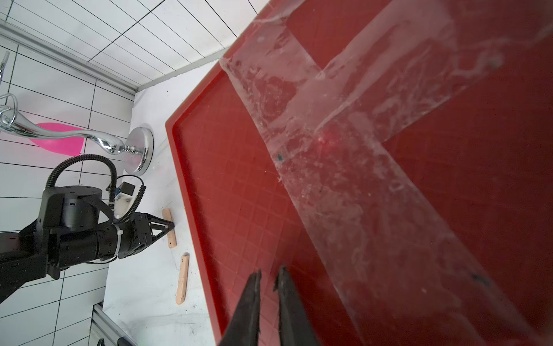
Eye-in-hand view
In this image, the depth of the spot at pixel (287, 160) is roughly 11 cm.
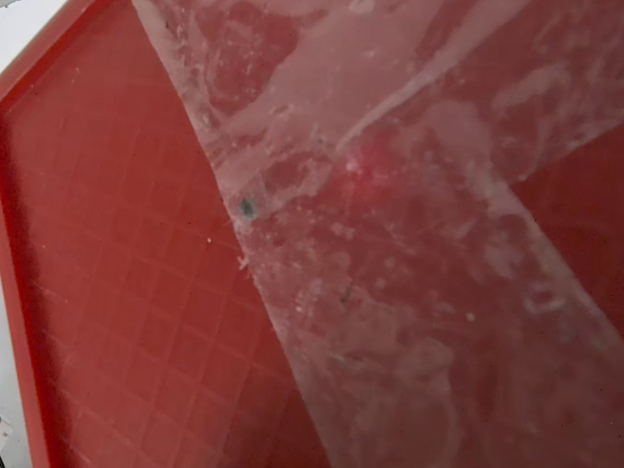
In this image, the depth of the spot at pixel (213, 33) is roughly 12 cm.
